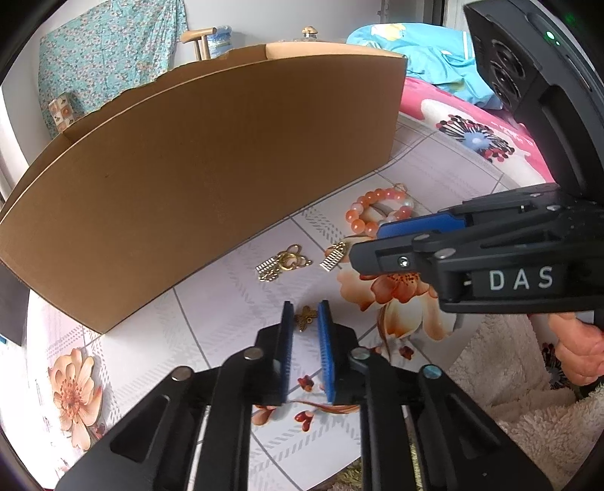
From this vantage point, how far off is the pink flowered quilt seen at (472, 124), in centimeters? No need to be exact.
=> 23 centimeters.
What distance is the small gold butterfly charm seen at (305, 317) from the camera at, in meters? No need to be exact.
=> 0.13 meters.
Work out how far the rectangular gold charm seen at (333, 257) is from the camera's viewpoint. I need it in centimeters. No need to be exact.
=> 15 centimeters.
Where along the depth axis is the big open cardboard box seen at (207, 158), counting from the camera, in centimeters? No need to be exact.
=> 10 centimeters.
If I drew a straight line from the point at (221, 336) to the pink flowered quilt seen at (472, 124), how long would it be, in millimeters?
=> 395 millimeters.
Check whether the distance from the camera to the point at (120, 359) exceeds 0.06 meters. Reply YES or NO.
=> YES.
